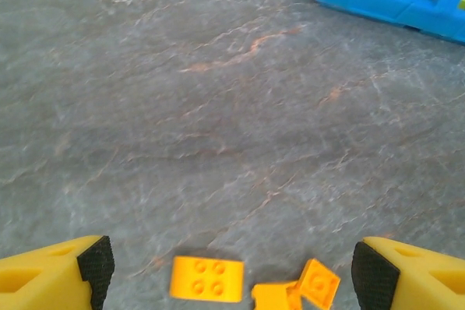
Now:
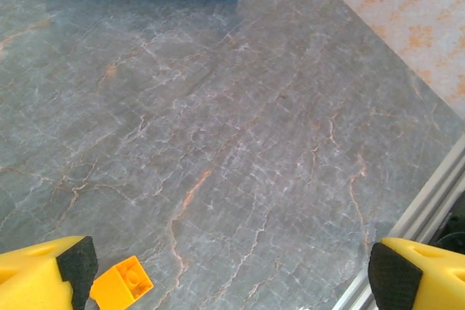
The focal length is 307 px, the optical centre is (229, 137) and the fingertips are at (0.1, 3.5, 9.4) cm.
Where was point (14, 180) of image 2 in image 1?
[230, 163]
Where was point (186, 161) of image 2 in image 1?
[372, 213]
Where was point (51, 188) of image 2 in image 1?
[253, 183]
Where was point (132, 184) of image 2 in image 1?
[316, 211]
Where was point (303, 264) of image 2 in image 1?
out of view
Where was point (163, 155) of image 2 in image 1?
[353, 197]
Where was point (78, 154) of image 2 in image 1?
[282, 162]
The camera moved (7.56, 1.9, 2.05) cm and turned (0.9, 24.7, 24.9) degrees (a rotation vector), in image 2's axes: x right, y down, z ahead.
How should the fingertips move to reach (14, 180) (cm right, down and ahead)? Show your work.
Same point in image 1: (230, 163)
Lens distortion: small
Without the rotation = (230, 163) rotated by (-0.9, -24.7, -24.9) degrees = (107, 198)
Disparity in x = 107 − 14 = 93 px
Pixels from centre = 107 − 229 = -122 px
Depth = (focal length × move right − pixels from centre × move ahead) / disparity = (307 × 7.56 − (-122) × 2.05) / 93 = (2320.92 − (-250.1)) / 93 = 2571.02 / 93 = 27.6 cm
Right of the camera ≈ -19.5 cm
Down from the camera ≈ 3.9 cm
From the fingertips = (right, down, depth) − fingertips = (-19.5, 3.9, 27.6) − (0.1, 3.5, 9.4) = (-19.6, 0.4, 18.2) cm
If I closed now, would that point be between the fingertips? no
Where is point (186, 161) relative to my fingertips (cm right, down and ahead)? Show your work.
Same point in image 1: (372, 213)
Lens distortion: small
Without the rotation = (372, 213) rotated by (-0.9, -24.7, -24.9) degrees = (251, 176)
Disparity in x = 251 − 186 = 65 px
Pixels from centre = 251 − 229 = 22 px
Depth = (focal length × move right − pixels from centre × move ahead) / disparity = (307 × 7.56 − 22 × 2.05) / 65 = (2320.92 − 45.1) / 65 = 2275.82 / 65 = 35.0 cm
Right of the camera = (x − centre x) × depth / focal length = (186 − 229) × 35.0 / 307 = -4.9 cm
Down from the camera = (y − centre y) × depth / focal length = (161 − 137) × 35.0 / 307 = 2.7 cm
From the fingertips = (right, down, depth) − fingertips = (-4.9, 2.7, 35.0) − (0.1, 3.5, 9.4) = (-5.0, -0.8, 25.6) cm
If I closed now, would that point be between the fingertips? no
